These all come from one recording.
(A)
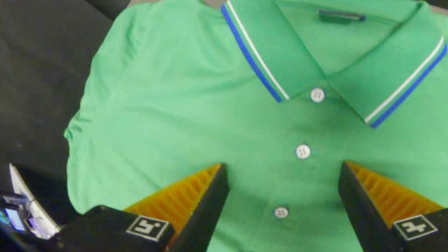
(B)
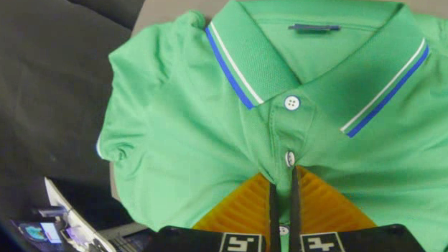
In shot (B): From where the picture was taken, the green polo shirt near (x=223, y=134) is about 170 mm away.
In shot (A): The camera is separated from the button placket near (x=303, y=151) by 138 mm.
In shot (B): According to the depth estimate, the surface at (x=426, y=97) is 103 mm from the camera.
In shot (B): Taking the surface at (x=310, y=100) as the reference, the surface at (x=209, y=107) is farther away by 36 mm.
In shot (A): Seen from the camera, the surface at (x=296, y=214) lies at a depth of 136 mm.
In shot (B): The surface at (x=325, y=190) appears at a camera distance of 120 mm.
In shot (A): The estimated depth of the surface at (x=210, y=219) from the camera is 117 mm.
